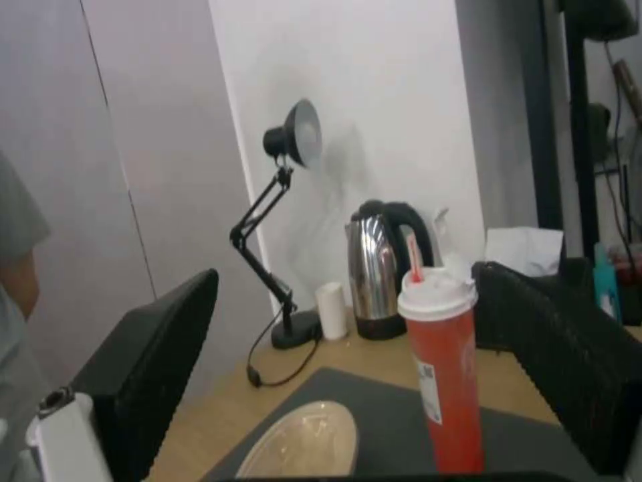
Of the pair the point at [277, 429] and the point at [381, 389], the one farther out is the point at [381, 389].
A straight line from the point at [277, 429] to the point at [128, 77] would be 101.5 centimeters long.
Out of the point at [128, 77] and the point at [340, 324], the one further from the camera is the point at [128, 77].
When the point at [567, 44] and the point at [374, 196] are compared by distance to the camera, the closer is the point at [374, 196].
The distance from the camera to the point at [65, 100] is 96.3 centimeters.
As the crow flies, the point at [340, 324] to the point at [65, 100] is 95.3 centimeters.
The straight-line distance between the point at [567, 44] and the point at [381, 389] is 102.2 centimeters.
